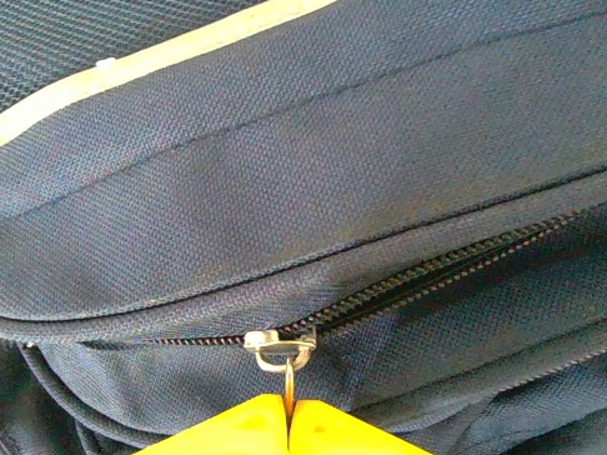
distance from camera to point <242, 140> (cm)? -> 10.0
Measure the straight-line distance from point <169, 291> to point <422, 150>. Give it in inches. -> 2.3
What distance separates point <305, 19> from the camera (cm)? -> 10.4
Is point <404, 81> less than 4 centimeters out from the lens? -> No.
